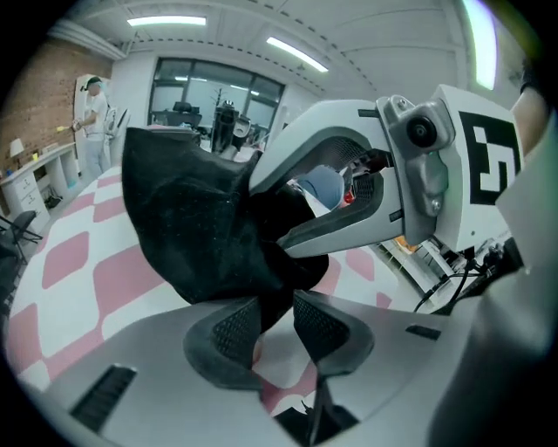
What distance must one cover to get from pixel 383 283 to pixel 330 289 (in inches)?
4.85

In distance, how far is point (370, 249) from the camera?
10.11 inches

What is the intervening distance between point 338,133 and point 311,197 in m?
0.31

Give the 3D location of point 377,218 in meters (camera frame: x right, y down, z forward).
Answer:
(0.082, -0.005, 0.095)

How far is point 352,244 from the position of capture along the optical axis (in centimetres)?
10.2

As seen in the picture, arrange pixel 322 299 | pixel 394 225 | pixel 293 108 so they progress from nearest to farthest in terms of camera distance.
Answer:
pixel 322 299
pixel 394 225
pixel 293 108

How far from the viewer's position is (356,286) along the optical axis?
0.530ft

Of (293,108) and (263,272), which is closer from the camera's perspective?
(263,272)

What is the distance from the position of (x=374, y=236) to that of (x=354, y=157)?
2.83 inches

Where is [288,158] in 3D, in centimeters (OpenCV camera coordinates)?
(0.8, -5.3, 9.7)

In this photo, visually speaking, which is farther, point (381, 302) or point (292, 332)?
point (381, 302)

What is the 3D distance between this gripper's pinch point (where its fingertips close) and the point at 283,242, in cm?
3.9

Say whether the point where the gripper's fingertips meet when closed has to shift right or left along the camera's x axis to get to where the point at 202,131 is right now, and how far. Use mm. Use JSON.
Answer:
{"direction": "left", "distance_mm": 1910}

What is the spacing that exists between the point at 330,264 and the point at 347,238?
0.317 ft

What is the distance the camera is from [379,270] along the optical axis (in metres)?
0.21

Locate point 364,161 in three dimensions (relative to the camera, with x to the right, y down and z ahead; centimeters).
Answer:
(7.8, -5.7, 10.0)

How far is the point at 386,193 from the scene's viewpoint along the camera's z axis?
8.8cm

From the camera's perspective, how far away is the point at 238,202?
0.322 feet

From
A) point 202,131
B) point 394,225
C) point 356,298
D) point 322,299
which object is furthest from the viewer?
point 202,131

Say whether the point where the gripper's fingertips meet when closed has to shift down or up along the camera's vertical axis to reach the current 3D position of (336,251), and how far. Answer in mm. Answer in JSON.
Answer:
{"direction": "up", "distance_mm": 32}

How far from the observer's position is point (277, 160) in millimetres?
99

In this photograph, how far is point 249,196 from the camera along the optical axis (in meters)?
0.11

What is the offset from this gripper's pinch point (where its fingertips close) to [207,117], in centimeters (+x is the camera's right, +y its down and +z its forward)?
(-176.7, -274.3, 240.4)

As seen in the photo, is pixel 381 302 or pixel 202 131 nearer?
pixel 381 302

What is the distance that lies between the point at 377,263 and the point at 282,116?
427.0 centimetres

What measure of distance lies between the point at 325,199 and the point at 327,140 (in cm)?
109.8

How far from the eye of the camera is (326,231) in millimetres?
103
